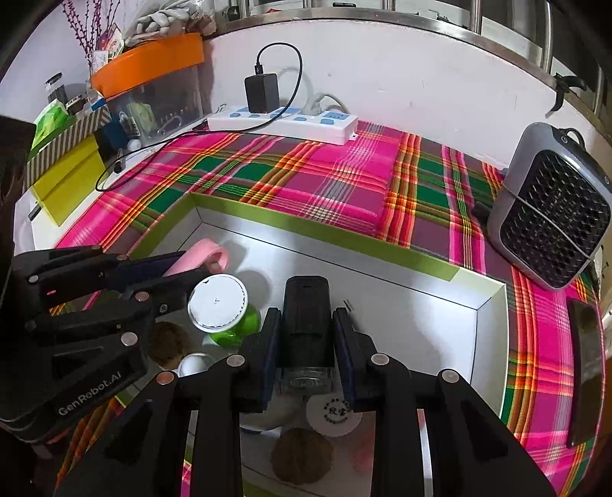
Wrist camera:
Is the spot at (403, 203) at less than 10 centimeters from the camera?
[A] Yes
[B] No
B

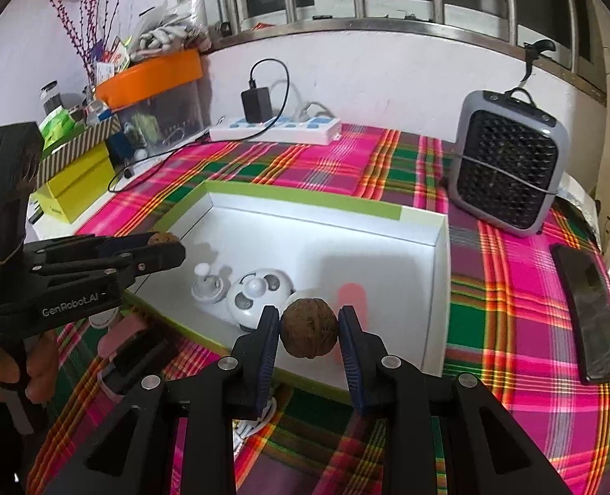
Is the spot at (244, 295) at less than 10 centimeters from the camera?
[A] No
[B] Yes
A

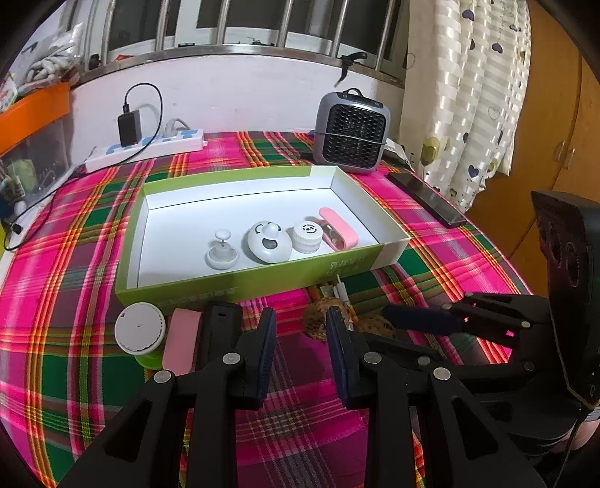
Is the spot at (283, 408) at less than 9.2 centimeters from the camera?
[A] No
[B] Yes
A

